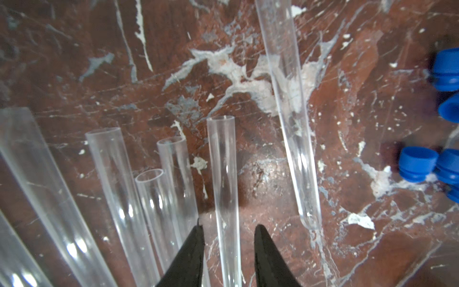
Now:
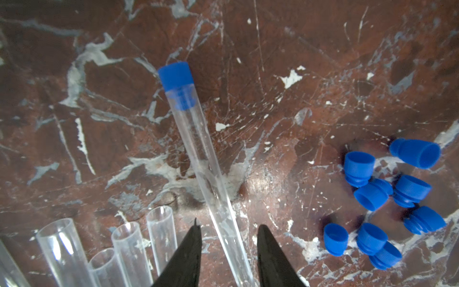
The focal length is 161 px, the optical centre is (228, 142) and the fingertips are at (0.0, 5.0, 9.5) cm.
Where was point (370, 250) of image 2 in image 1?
[457, 176]
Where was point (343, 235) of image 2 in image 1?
[427, 153]
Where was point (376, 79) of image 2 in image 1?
out of view
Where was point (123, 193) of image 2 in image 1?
[181, 97]
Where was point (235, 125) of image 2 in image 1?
[312, 9]
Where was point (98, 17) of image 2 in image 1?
out of view
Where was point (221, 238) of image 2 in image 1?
[289, 158]
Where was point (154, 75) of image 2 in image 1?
out of view
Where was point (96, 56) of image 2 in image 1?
out of view
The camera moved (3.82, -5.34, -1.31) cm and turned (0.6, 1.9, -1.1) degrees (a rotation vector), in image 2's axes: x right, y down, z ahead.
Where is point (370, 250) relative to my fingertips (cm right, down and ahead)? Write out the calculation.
Same point in image 1: (457, 176)
Lens distortion: small
With the camera's turn undone = (457, 176) rotated by (-0.6, -1.9, 1.1) degrees = (441, 180)
Parallax in x = 441 - 370 = 71 px
Pixels from centre = 441 - 228 = 213 px
Depth = (focal length * move right - pixels from centre * move ahead) / parallax = (161 * 3.82 - 213 * (-1.31)) / 71 = (615.02 - (-279.03)) / 71 = 894.05 / 71 = 12.6 cm
Right of the camera ≈ 11.2 cm
Down from the camera ≈ 7.9 cm
From the fingertips = (right, down, depth) - fingertips = (11.2, 7.9, 12.6) - (0.0, 5.0, 9.5) = (11.2, 2.9, 3.1) cm
Is that point where the fingertips would close? no
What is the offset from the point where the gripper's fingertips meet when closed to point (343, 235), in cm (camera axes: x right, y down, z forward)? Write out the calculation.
Same point in image 1: (427, 153)
Lens distortion: small
With the camera's turn undone = (427, 153) rotated by (-0.6, -1.9, 1.1) degrees = (414, 158)
Parallax in y = 158 - 235 = -77 px
Pixels from centre = 158 - 142 = 16 px
Depth = (focal length * move down - pixels from centre * move ahead) / parallax = (161 * (-5.34) - 16 * (-1.31)) / (-77) = (-859.74 - (-20.96)) / (-77) = -838.78 / (-77) = 10.9 cm
Right of the camera ≈ 7.8 cm
Down from the camera ≈ 5.9 cm
From the fingertips = (right, down, depth) - fingertips = (7.8, 5.9, 10.9) - (0.0, 5.0, 9.5) = (7.8, 0.9, 1.4) cm
Is that point where the fingertips would close? no
